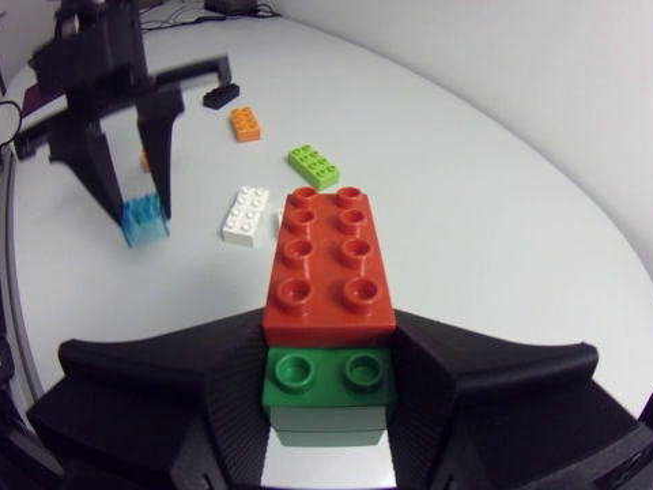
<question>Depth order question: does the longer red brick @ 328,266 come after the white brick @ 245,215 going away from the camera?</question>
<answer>No</answer>
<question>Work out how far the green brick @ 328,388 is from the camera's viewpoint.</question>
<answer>0.067 m</answer>
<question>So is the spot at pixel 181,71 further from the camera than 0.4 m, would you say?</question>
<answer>No</answer>
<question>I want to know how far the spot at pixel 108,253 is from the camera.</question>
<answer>0.269 m</answer>
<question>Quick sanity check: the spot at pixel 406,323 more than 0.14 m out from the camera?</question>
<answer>No</answer>
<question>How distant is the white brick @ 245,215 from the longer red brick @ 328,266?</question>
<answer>0.233 m</answer>
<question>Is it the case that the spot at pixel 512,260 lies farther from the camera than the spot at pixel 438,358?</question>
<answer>Yes</answer>
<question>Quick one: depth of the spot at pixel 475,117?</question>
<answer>0.565 m</answer>
